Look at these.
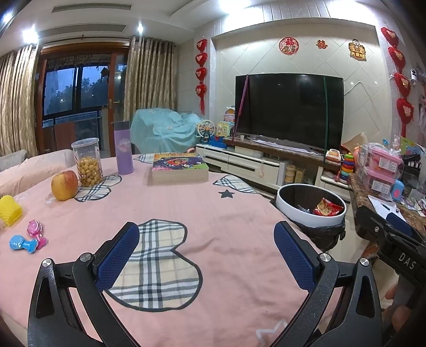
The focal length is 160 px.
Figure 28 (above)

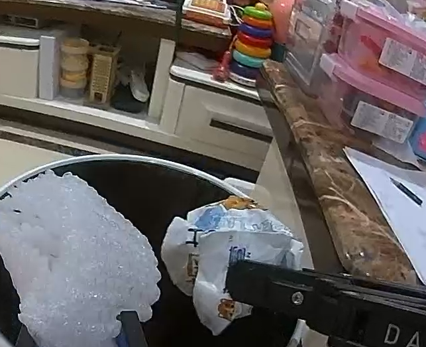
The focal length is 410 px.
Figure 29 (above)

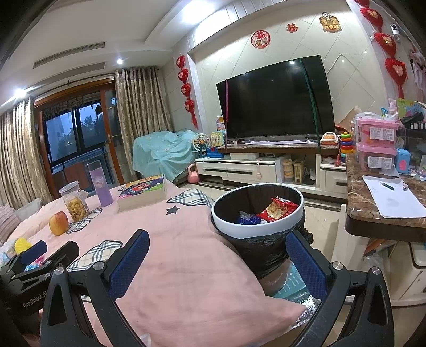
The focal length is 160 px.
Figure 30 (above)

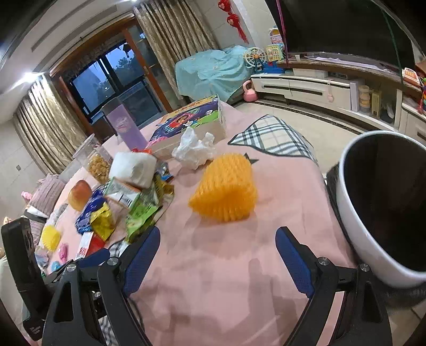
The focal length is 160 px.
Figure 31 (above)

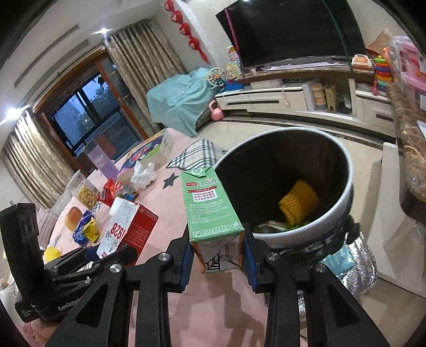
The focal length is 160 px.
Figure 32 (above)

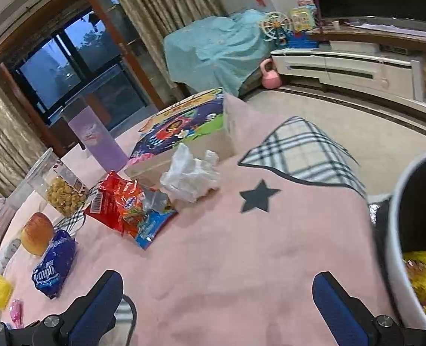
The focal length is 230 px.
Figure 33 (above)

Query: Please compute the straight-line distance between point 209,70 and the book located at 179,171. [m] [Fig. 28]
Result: They're about 2.13 m apart.
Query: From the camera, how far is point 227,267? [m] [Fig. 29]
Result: About 0.18 m.
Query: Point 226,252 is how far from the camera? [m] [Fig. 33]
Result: Estimated at 0.20 m.
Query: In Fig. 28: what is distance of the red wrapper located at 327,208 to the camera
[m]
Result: It's roughly 0.34 m from the lens.
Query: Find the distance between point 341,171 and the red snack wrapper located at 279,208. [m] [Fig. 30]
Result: Somewhere around 0.97 m.
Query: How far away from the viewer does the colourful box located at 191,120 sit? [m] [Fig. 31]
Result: Depth: 0.34 m.
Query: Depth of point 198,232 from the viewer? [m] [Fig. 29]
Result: Its depth is about 0.19 m.
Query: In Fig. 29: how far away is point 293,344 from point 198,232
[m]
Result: About 0.08 m.
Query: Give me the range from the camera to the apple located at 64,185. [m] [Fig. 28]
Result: Roughly 0.33 m from the viewpoint.
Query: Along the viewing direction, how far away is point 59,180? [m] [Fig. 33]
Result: Close to 0.43 m.
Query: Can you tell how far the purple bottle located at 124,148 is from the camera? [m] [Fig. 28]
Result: Around 0.53 m.
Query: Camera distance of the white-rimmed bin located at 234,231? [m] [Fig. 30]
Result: Close to 0.28 m.
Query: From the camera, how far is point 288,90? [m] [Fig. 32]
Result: 1.01 m from the camera.
